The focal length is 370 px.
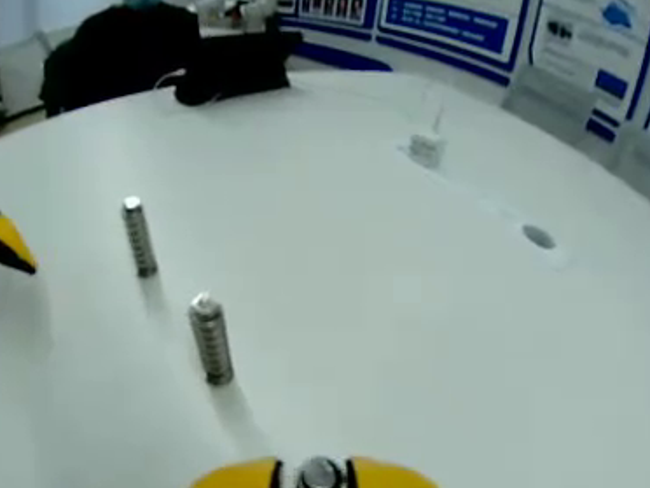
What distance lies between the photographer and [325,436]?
0.532 feet

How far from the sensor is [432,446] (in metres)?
0.162

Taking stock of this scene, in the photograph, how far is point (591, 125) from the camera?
4.904ft

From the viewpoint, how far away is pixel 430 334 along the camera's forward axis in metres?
0.224

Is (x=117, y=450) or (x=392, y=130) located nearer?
(x=117, y=450)

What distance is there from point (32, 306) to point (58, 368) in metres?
0.066

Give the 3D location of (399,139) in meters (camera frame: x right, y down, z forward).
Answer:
(0.106, -0.153, 0.509)

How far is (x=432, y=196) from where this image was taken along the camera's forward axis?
0.377m

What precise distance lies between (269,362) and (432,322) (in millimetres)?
110

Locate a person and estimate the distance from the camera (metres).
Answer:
[128,21], 0.841 metres

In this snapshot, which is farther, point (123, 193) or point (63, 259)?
point (123, 193)

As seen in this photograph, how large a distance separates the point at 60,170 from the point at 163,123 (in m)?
0.174

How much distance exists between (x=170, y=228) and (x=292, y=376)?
168mm

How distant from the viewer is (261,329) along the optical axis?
21.2cm

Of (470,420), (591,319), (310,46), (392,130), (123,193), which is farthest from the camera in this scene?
(310,46)

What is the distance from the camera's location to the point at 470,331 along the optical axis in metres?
0.229

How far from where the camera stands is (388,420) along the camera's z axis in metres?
0.173

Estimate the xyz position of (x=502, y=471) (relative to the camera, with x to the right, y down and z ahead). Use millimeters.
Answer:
(95, 116, 150)
